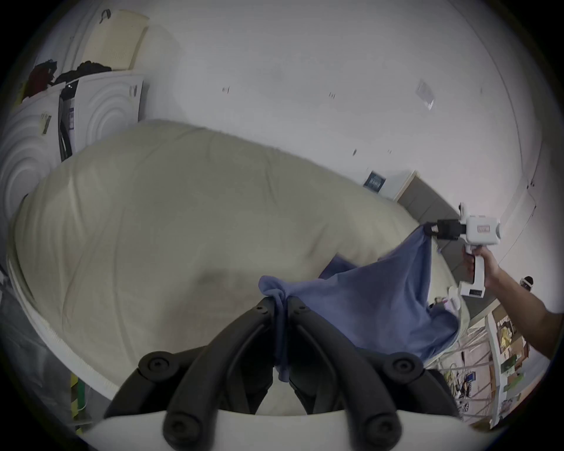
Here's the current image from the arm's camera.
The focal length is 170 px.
[INFO] pixel (175, 344) depth value (centimetres): 15.1
[INFO] pixel (216, 225) z-depth (centimetres): 32.8
[INFO] lens-to-pixel (198, 235) distance (centimetres): 29.3
[INFO] camera depth of pixel (329, 178) (centimetres): 89.2
[INFO] more distant: pixel (384, 231) or pixel (388, 188): pixel (388, 188)
[INFO] range to pixel (261, 82) (centimetres): 76.6
